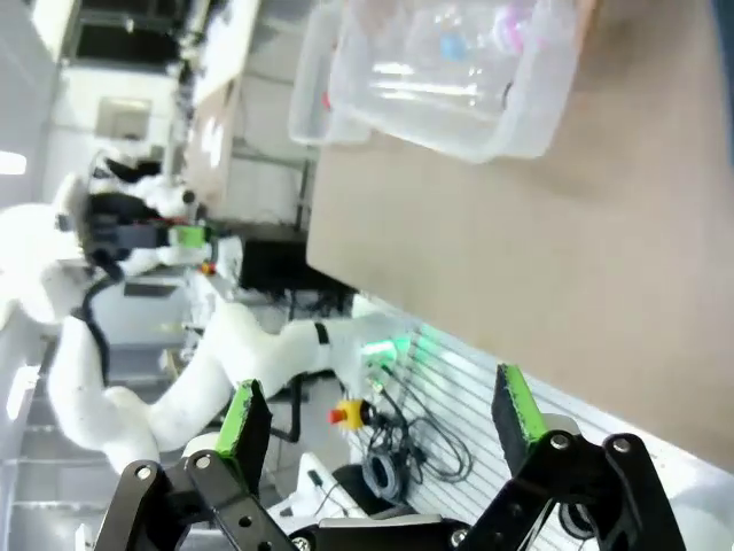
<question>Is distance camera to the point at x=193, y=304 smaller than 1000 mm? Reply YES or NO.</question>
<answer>NO</answer>
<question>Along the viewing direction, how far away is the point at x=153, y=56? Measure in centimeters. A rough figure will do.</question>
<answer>433 cm</answer>
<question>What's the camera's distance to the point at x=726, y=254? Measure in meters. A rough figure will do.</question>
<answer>0.30 m</answer>
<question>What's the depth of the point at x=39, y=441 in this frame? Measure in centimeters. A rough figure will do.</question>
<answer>307 cm</answer>
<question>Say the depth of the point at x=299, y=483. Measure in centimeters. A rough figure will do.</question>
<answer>111 cm</answer>
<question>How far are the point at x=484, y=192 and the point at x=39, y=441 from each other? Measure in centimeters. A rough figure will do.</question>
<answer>463 cm</answer>
